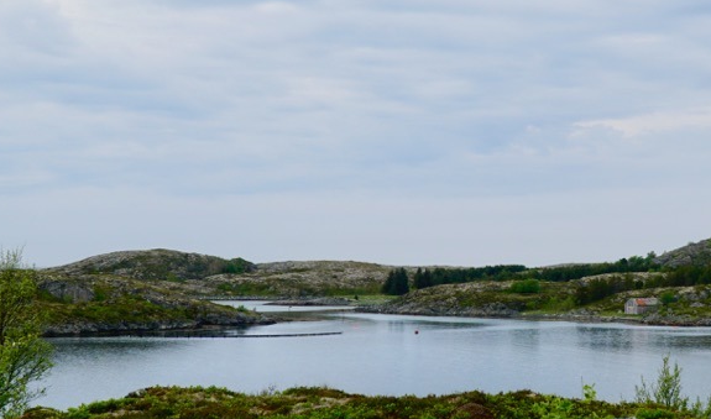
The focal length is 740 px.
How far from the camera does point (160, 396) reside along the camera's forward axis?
35.4 metres

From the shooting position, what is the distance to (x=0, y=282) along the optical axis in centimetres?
4969

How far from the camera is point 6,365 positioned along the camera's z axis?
50.4 ft

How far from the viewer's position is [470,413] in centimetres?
2624

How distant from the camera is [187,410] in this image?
31.0m

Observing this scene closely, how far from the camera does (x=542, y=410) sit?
2358 centimetres

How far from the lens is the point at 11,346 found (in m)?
15.7
